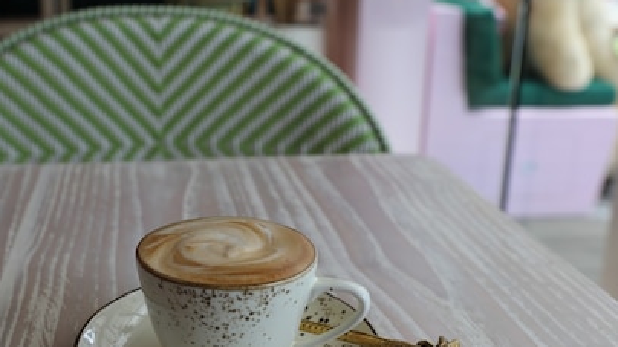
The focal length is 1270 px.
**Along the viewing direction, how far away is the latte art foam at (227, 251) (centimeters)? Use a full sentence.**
The estimated depth of the latte art foam at (227, 251) from the camera is 63.0 cm.

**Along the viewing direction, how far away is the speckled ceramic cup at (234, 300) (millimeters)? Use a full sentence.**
In this image, the depth of the speckled ceramic cup at (234, 300) is roughly 604 mm.

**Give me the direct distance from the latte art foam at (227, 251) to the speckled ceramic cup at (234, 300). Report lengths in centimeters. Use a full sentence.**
Going straight from the latte art foam at (227, 251) to the speckled ceramic cup at (234, 300) covers 3.4 cm.

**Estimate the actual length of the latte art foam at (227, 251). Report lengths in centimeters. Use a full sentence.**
Based on the photo, the length of the latte art foam at (227, 251) is estimated at 8.8 cm.

